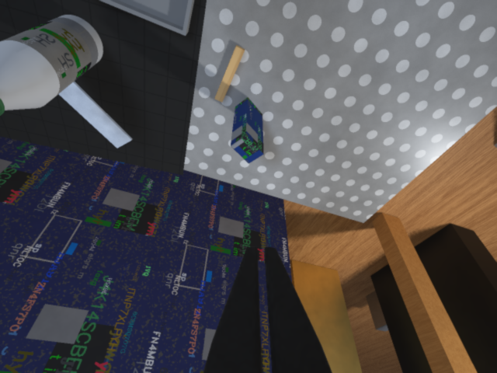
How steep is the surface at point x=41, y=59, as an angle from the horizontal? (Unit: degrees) 90
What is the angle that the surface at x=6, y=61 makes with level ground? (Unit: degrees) 66
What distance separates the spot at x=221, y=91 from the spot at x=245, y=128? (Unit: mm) 88
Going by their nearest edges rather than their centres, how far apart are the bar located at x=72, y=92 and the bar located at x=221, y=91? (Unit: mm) 161
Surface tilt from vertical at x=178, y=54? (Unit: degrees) 90
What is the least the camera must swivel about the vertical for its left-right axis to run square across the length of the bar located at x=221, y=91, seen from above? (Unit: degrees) 24
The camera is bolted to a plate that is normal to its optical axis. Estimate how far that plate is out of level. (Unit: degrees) 44
